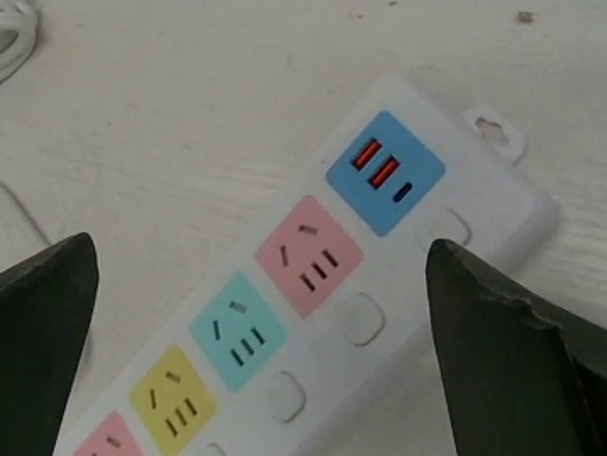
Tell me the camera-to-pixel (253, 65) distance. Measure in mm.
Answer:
Roughly 307 mm from the viewpoint.
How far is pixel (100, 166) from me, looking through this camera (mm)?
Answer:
Its depth is about 347 mm.
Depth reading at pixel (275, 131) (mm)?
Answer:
Roughly 297 mm from the viewpoint.
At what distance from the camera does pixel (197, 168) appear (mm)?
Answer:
About 316 mm from the camera.
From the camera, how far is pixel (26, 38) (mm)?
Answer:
Roughly 369 mm from the viewpoint.
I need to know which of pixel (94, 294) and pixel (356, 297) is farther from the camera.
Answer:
That's pixel (356, 297).
